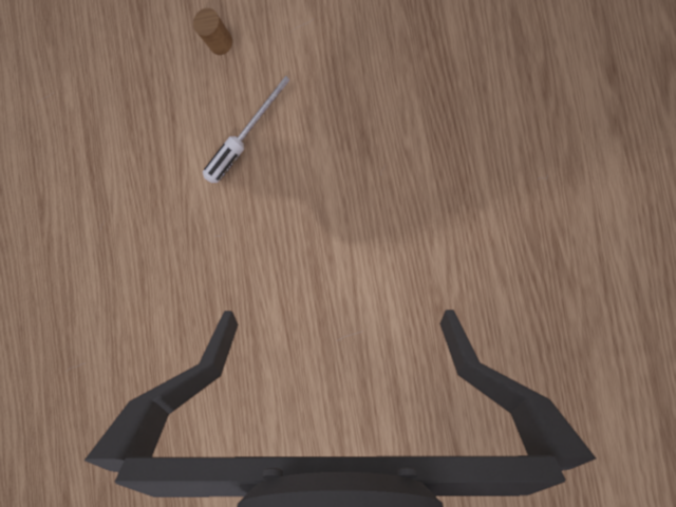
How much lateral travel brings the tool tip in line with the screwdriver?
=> 3.3 inches to the left.
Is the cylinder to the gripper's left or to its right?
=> The answer is left.
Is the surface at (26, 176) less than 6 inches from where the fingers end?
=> no
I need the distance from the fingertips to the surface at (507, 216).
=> approx 6.1 inches
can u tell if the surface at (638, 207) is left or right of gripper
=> That's right.
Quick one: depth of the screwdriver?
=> The depth is 8.5 inches.
